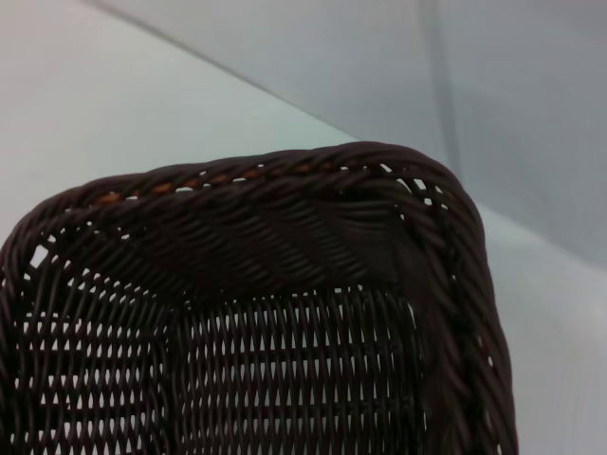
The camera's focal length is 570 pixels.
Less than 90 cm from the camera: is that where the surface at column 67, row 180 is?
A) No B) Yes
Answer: B)
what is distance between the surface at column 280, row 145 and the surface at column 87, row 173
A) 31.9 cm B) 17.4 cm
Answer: B)
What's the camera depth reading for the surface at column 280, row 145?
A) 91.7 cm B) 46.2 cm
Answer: B)
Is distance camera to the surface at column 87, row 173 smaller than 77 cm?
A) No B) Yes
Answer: B)
